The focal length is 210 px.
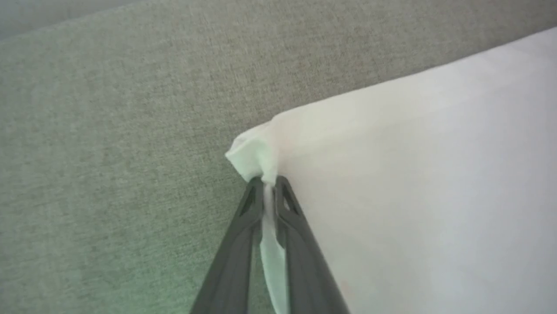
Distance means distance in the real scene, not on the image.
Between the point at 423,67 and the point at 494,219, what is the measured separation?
0.291ft

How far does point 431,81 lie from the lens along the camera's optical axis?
11.5 centimetres

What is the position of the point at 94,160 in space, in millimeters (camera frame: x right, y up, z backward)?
(-85, -4, -98)

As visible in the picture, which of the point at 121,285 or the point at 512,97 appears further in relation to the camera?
the point at 512,97

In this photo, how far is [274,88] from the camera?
108 millimetres

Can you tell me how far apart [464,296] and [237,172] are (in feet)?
0.413

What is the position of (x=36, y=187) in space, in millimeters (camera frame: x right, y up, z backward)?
(-113, -17, -95)

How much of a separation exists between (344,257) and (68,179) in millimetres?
133

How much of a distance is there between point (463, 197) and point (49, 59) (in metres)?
0.222

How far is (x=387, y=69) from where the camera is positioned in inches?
4.53

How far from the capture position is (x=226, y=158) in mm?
101

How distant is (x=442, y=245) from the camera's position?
0.102 meters

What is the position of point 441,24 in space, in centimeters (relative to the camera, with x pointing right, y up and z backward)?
(9.6, 7.4, -12.0)

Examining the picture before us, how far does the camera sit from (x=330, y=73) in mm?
111

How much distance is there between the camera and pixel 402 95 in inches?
4.37

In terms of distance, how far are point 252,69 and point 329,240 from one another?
0.293 feet

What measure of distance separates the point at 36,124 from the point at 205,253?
102 mm

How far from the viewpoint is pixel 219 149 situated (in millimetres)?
102

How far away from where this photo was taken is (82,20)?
0.106m
